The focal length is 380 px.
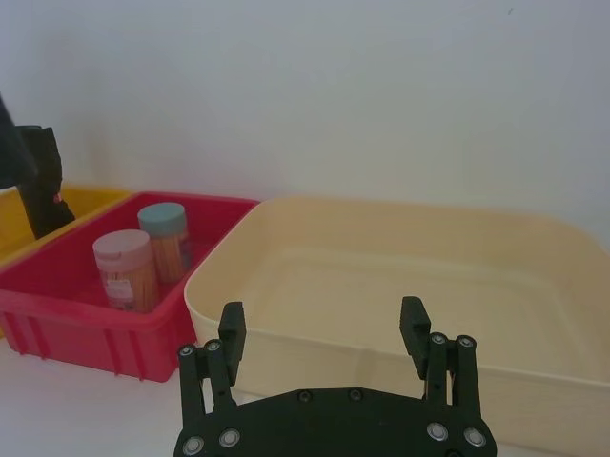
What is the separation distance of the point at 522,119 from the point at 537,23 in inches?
3.58

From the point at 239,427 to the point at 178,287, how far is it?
22.1 centimetres

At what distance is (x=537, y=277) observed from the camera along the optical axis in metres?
0.433

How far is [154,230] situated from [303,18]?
277 millimetres

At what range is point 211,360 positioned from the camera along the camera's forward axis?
0.460ft

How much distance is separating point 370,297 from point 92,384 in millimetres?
274

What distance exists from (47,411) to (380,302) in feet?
1.019

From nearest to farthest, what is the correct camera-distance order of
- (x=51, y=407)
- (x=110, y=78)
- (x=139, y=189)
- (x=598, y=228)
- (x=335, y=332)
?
(x=51, y=407) → (x=335, y=332) → (x=598, y=228) → (x=110, y=78) → (x=139, y=189)

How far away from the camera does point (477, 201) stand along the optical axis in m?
0.443

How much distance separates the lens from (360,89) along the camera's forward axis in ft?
1.372

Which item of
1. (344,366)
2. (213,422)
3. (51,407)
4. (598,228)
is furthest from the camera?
(598,228)

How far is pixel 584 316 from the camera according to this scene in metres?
0.354

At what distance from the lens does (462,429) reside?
100 mm

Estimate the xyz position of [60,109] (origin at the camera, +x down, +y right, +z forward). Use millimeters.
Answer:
(-163, -335, 510)

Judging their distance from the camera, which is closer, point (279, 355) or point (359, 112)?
point (279, 355)

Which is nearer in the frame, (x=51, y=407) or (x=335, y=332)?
(x=51, y=407)

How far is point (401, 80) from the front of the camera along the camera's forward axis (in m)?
0.406

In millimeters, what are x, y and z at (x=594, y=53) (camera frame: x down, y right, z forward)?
(-169, 280, 361)

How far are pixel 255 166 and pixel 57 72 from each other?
0.291 metres

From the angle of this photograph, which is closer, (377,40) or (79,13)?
(377,40)

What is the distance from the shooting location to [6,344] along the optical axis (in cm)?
34.9

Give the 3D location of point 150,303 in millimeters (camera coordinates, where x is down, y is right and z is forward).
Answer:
(75, -154, 371)

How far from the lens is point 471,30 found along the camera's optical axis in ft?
1.224
